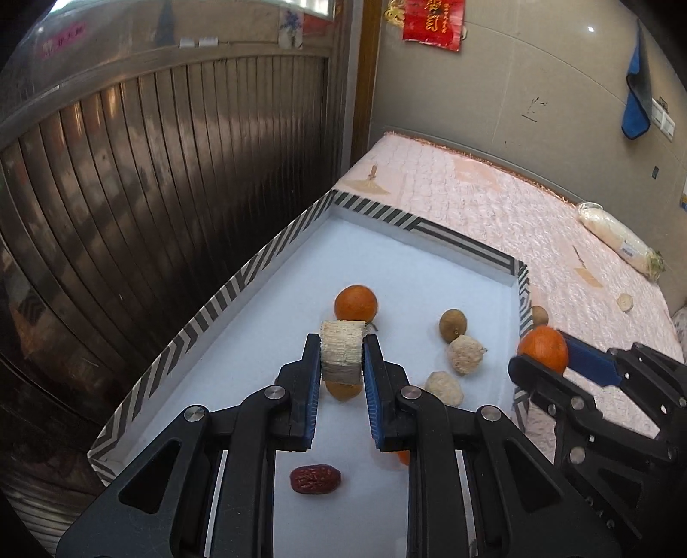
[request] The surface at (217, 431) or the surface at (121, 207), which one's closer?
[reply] The surface at (217, 431) sits closer.
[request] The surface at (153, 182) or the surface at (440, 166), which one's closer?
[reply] The surface at (153, 182) sits closer.
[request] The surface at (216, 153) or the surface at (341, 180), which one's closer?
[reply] The surface at (216, 153) sits closer.
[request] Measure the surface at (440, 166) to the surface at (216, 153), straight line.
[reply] About 15.8 inches, straight-line.
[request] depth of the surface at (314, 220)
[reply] 10.2 inches or so.
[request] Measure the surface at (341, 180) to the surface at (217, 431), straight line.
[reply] About 14.4 inches, straight-line.
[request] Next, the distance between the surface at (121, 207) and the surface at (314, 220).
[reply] I get 8.1 inches.
